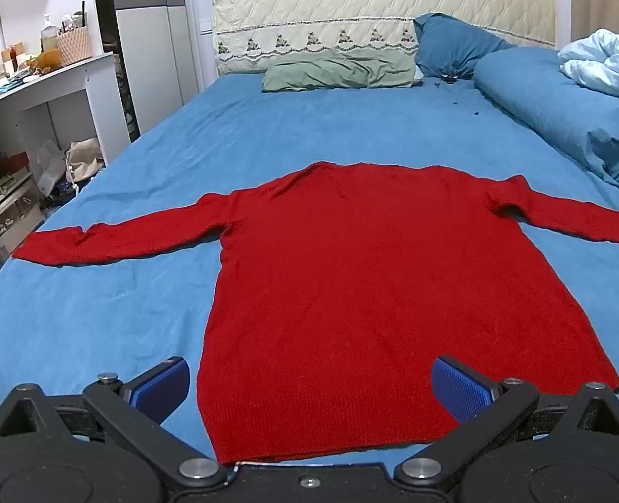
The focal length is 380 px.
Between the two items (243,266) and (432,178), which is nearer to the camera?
(243,266)

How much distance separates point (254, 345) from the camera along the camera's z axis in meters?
0.30

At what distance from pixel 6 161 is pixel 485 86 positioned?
1.73m

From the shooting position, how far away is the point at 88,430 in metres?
0.08

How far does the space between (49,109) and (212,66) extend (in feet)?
3.09

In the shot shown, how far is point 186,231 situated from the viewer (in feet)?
1.64

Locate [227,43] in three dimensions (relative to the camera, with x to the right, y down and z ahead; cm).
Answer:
(-40.6, -103.7, 160.8)

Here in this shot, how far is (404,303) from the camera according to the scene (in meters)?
0.34

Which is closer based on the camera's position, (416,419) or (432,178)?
(416,419)

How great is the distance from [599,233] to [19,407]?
2.181 ft

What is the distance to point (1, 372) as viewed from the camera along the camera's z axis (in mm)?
295

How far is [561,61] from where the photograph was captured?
83.7 centimetres

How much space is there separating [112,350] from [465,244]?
416 millimetres

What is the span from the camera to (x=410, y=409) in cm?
23.6

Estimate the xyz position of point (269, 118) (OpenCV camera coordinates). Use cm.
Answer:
(-11.6, -38.9, 103.1)

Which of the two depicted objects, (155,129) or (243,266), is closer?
(243,266)

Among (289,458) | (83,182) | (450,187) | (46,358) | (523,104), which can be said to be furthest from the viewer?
(83,182)

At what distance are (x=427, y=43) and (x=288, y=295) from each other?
5.121 ft

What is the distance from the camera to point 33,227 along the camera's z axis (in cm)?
103.5

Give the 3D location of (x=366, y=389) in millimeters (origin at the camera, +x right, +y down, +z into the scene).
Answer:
(42, 100, 255)

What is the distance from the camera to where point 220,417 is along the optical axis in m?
0.24

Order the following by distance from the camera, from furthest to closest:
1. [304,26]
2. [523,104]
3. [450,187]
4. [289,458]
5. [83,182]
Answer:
1. [304,26]
2. [83,182]
3. [523,104]
4. [450,187]
5. [289,458]

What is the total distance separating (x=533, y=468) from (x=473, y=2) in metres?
1.96
